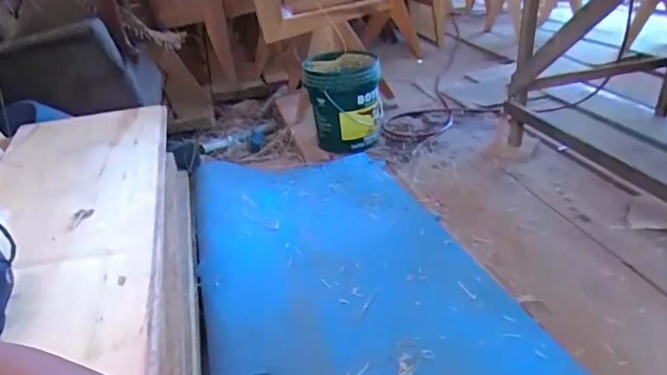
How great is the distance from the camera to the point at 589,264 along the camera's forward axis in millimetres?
1246

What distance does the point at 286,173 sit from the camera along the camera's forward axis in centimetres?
172.8

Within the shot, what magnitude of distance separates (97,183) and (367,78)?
106.4 centimetres

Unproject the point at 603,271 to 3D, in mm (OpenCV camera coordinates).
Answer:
(679, 211, 1215)

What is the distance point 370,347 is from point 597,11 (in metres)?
1.113

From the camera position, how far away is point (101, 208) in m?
0.999

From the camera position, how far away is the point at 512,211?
1.559m

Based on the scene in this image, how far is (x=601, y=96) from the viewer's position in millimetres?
2152

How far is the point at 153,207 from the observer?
3.241ft

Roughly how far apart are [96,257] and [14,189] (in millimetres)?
448

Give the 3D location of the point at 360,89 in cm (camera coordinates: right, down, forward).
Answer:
(10.2, -37.5, 184.0)

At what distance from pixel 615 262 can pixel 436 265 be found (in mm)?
453

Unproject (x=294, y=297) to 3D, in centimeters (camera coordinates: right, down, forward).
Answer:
(-9.5, 27.2, 120.7)

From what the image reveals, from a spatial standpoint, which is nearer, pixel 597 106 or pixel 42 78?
pixel 42 78

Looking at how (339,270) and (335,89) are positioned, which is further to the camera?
(335,89)

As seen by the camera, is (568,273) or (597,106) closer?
(568,273)

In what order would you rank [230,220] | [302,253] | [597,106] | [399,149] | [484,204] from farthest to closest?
[597,106] → [399,149] → [484,204] → [230,220] → [302,253]

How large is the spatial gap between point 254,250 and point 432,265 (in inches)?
19.01

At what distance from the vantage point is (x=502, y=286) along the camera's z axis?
1194mm

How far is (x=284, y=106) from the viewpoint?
2381 mm

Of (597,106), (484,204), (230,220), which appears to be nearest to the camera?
(230,220)

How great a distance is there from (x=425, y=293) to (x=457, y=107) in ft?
4.162

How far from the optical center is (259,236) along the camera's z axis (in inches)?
53.49
